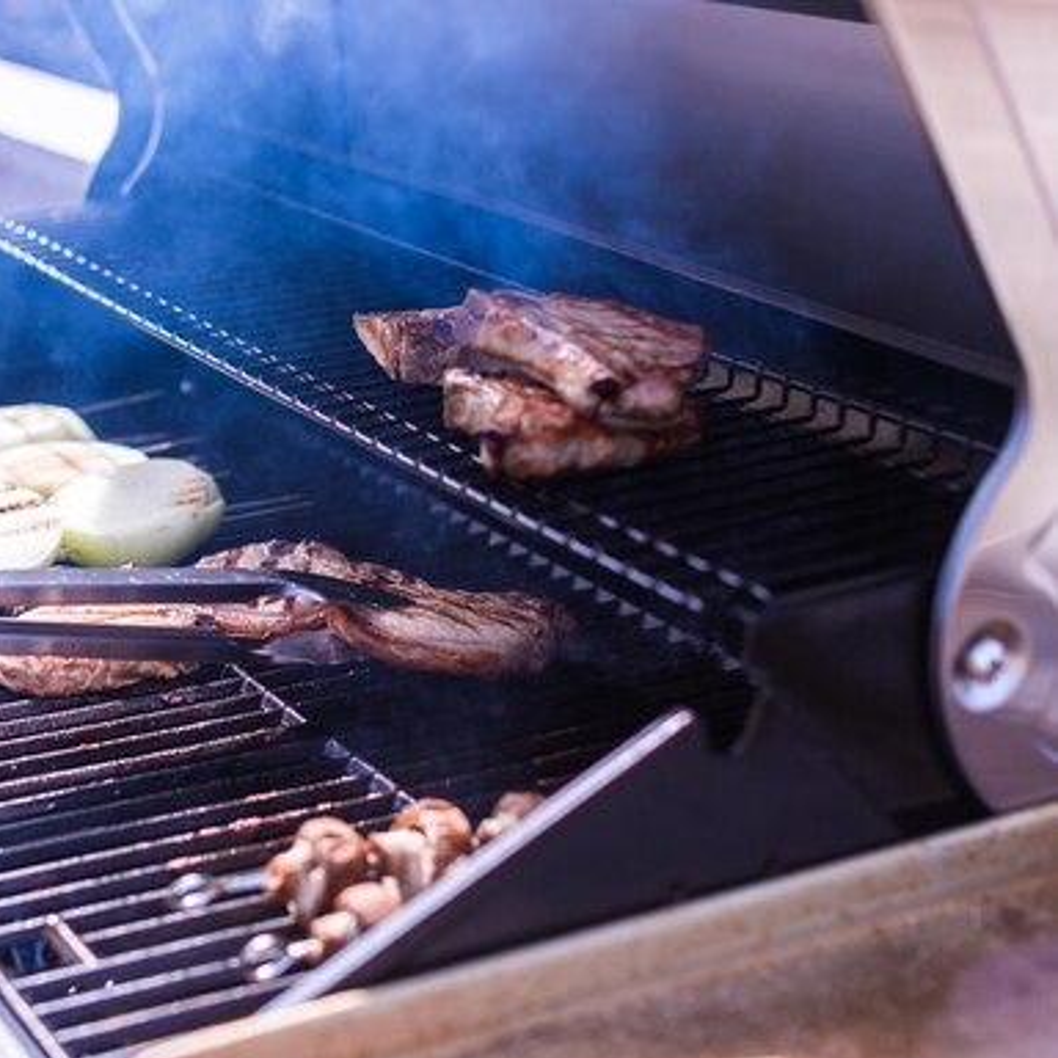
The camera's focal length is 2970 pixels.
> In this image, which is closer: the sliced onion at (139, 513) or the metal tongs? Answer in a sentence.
Comparing the sliced onion at (139, 513) with the metal tongs, the nearer to the camera is the metal tongs.
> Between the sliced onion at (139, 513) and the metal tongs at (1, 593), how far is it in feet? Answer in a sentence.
The real-world distance between the metal tongs at (1, 593) and the sliced onion at (139, 513) is approximately 0.9 ft.
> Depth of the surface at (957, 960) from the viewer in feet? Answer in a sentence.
From the lens, the surface at (957, 960) is about 4.3 ft away.
